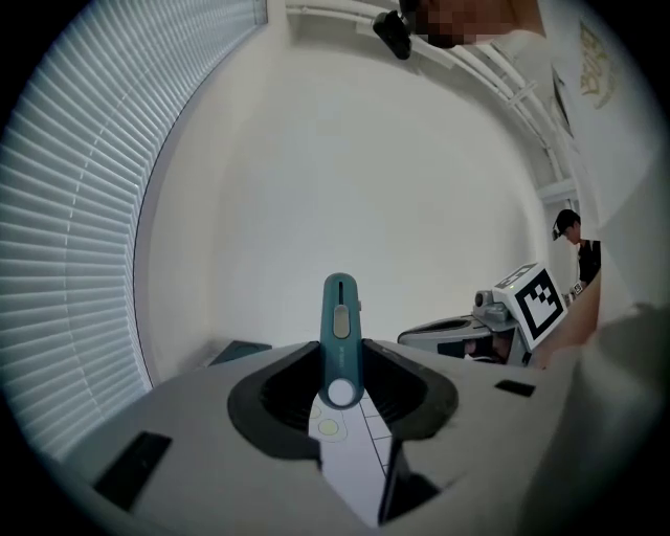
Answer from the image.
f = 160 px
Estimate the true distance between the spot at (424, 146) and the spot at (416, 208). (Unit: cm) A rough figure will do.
Somewhere around 39 centimetres.
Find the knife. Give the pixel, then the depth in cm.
(340, 333), 11 centimetres
